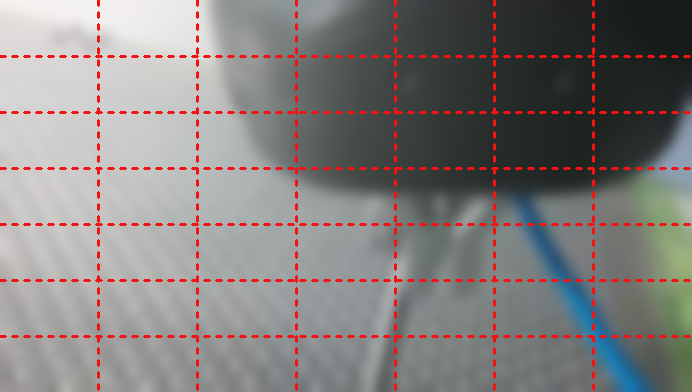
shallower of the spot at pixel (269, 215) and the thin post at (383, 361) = the thin post at (383, 361)
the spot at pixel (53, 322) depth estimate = 33.4 cm
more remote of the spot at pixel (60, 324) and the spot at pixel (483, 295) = the spot at pixel (483, 295)
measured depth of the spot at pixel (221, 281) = 38.7 cm
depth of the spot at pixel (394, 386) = 33.2 cm
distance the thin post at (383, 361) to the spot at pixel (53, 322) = 16.7 cm
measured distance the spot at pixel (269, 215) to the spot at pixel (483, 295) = 15.0 cm
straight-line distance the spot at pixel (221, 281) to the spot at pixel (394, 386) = 11.7 cm
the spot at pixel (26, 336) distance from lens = 32.2 cm
